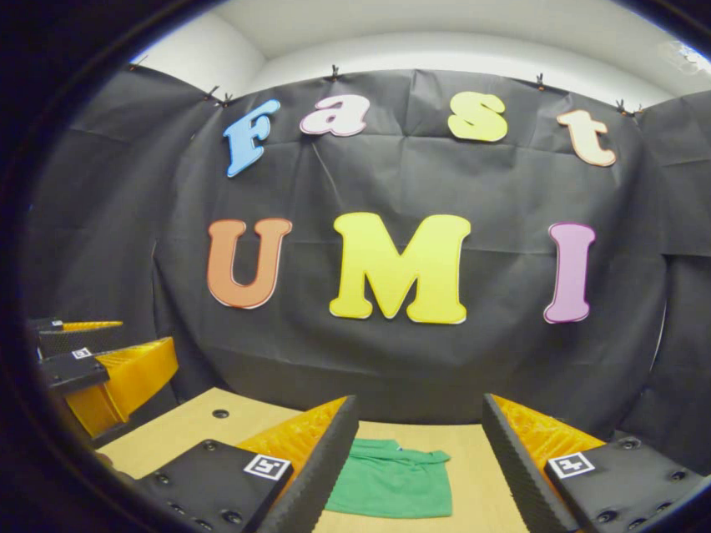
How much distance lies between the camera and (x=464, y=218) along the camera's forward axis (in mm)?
640

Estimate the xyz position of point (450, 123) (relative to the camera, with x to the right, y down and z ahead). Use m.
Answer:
(0.264, -0.520, 0.693)

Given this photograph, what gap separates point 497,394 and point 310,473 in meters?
0.72

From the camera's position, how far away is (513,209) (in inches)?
23.96

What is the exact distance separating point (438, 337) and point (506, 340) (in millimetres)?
181

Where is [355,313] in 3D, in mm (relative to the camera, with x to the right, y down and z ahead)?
(-1, 135, 677)

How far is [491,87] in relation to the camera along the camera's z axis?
67.3cm

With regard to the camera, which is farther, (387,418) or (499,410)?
(387,418)

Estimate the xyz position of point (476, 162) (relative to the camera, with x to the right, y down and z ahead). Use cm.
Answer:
(32.6, -34.8, 65.2)

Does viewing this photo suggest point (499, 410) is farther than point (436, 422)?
No

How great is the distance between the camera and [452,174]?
66.5 centimetres

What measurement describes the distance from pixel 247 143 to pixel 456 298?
93.1 cm

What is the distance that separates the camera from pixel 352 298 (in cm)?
68.3

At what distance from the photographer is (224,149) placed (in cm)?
85.3

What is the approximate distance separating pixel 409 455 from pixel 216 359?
666 millimetres

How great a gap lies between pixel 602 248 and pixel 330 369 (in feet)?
2.83

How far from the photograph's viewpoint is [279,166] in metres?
0.78

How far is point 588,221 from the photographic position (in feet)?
1.73

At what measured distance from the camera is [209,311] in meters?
0.77

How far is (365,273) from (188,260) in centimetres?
62.3

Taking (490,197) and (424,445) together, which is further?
(490,197)
